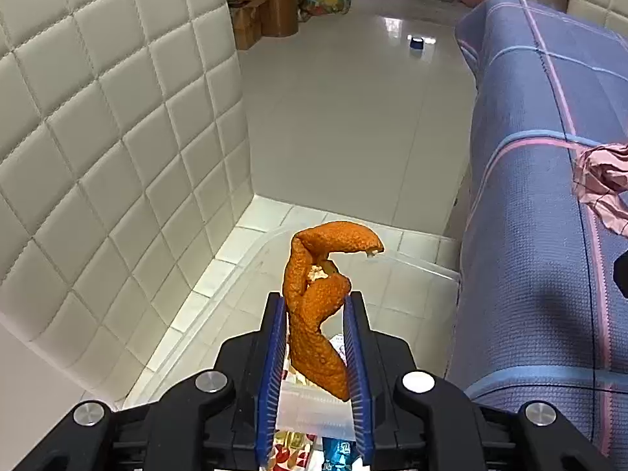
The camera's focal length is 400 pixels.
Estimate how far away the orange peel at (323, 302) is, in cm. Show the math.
Actual size: about 5.1 cm
Endpoints: (306, 378), (342, 221)
Size in pixels = sqrt((342 - 306)^2 + (378 - 221)^2) = 161 px
Depth = focal length * actual size / size in pixels = 400 * 5.1 / 161 = 12.7 cm
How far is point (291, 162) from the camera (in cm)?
138.4
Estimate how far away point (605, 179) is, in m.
0.111
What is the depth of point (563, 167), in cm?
21.2
